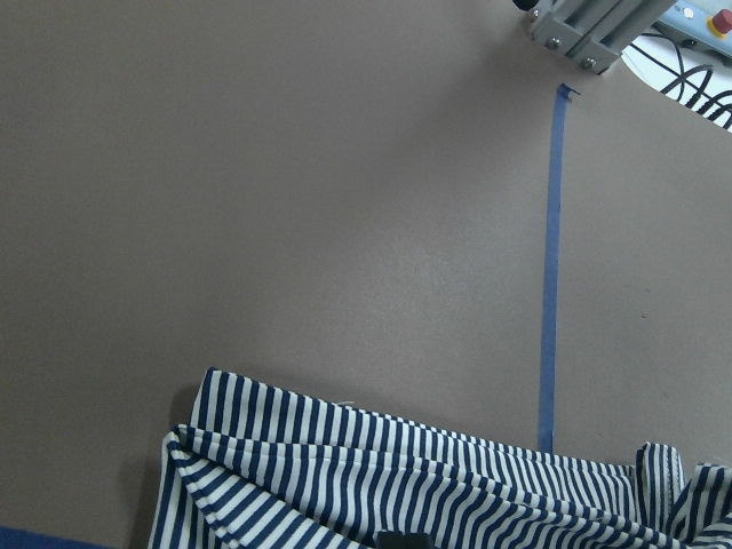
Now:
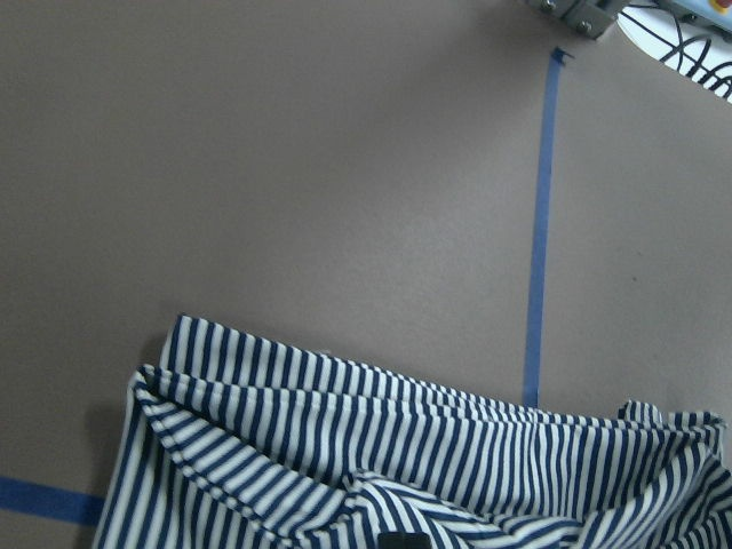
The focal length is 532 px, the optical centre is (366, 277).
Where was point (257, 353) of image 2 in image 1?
[285, 407]
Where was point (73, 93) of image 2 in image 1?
[100, 147]
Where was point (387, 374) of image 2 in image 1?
[409, 424]
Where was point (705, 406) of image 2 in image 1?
[715, 446]
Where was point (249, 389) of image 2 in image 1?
[278, 445]
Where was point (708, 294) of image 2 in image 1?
[715, 327]
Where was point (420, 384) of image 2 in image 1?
[441, 433]
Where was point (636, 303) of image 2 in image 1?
[645, 339]
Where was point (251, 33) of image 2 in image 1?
[269, 81]
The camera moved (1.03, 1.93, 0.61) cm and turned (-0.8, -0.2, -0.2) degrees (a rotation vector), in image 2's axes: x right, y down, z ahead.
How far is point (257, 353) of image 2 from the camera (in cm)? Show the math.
Same point in image 1: (285, 407)
Lens distortion: small
Without the rotation = (285, 407) rotated by (0.8, 0.2, 0.2) degrees = (287, 399)
Shift in y = 399 - 353 = 46 px
Pixels from centre = 399 - 277 = 122 px
Depth = (focal length * move down - pixels from centre * move ahead) / shift = (532 * 1.93 - 122 * 0.61) / 46 = (1026.76 - 74.42) / 46 = 952.34 / 46 = 20.7 cm
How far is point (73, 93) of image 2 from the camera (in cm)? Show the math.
Same point in image 1: (100, 147)
Lens distortion: small
Without the rotation = (100, 147) rotated by (0.8, 0.2, 0.2) degrees = (102, 138)
Shift in y = 138 - 93 = 45 px
Pixels from centre = 138 - 277 = -139 px
Depth = (focal length * move down - pixels from centre * move ahead) / shift = (532 * 1.93 - (-139) * 0.61) / 45 = (1026.76 - (-84.79)) / 45 = 1111.55 / 45 = 24.7 cm
